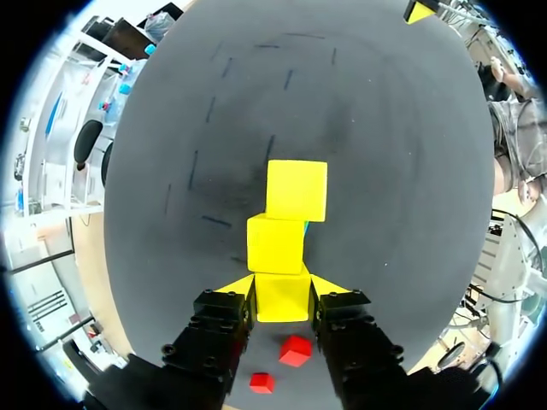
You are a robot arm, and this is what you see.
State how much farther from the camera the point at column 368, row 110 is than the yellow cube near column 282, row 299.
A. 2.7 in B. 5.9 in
A.
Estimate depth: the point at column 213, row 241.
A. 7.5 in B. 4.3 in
A.
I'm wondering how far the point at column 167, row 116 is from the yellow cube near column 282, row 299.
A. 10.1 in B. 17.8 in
A.
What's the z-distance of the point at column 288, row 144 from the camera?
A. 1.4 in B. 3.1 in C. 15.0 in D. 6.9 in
D.
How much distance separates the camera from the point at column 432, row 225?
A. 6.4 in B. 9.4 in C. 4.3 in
A.
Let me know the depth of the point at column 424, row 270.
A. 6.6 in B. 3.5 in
A.
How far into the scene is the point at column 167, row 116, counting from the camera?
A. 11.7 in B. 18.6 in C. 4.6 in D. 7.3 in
D.
